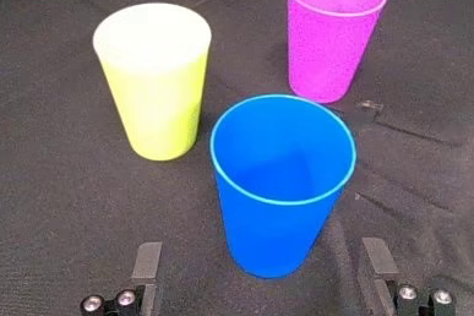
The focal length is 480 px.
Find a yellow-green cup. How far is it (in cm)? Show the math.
Pixel: (151, 47)
Edge pixels: (139, 5), (192, 145)
Span in the image = √((192 - 139)² + (145 - 5)²) = 150 px
Real span ≈ 9.2 cm
Distance from the camera = focal length × real span / span in the image = 480 × 9.2 / 150 = 29.4 cm
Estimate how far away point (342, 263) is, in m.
0.260
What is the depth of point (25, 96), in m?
0.345
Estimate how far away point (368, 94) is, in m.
0.359
